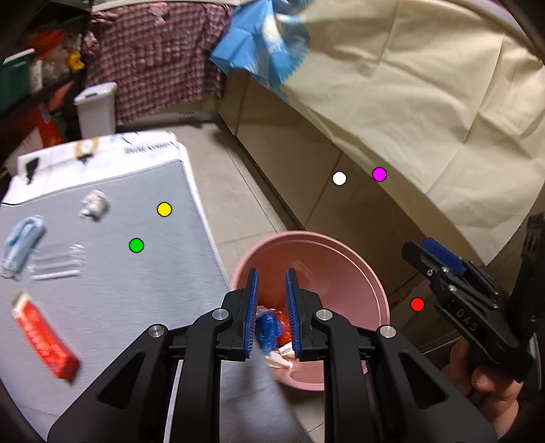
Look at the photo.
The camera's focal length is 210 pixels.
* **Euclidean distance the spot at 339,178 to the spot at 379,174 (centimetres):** 16.3
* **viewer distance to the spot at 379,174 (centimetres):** 30.0
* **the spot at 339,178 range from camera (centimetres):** 46.0
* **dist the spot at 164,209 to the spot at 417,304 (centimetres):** 85.5
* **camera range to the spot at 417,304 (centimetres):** 61.9
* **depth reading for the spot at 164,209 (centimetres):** 25.6
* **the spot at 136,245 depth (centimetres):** 21.2
